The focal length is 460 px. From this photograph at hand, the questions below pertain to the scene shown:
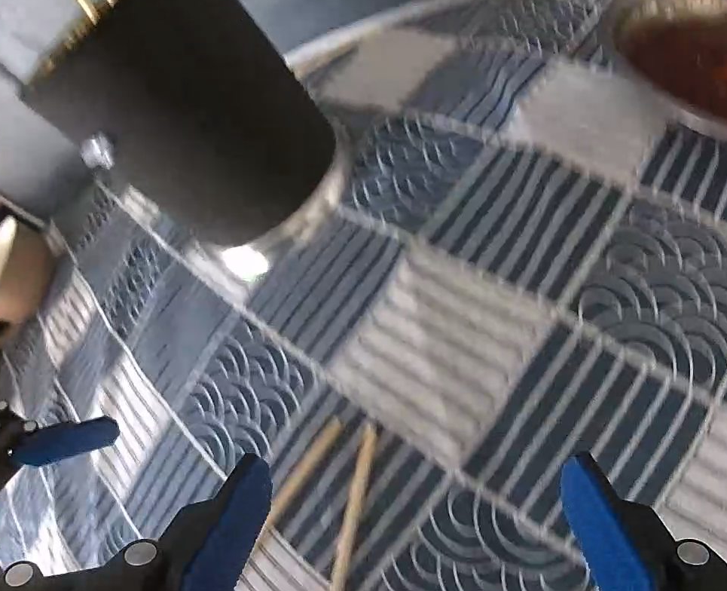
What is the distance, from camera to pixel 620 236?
0.574ft

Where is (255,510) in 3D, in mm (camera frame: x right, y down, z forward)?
(-26, 49, 97)

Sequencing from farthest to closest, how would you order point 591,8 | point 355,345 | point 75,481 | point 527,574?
point 75,481, point 591,8, point 355,345, point 527,574

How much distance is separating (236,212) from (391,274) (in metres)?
0.087

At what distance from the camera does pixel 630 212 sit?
0.177 meters

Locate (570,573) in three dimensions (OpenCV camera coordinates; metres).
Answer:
(0.072, 0.098, 0.131)

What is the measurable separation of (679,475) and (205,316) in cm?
25.2

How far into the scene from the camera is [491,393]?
0.173 meters

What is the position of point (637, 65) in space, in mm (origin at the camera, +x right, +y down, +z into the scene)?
(124, -112, 170)

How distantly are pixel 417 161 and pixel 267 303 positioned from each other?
0.359 ft

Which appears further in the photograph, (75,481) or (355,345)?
(75,481)

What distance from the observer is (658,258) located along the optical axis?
0.164 metres

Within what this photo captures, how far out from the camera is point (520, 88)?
0.233 m

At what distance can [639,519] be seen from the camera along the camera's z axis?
73 mm

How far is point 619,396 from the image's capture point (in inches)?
5.92

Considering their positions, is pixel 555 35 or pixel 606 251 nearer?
pixel 606 251

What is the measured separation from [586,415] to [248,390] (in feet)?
0.524

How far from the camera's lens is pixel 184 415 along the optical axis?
0.789ft

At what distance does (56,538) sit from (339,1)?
1.491ft

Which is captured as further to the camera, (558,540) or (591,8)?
(591,8)

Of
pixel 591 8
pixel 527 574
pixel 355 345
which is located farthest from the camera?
pixel 591 8

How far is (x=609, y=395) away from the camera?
0.152 m

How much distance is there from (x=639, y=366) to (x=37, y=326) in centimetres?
48.9
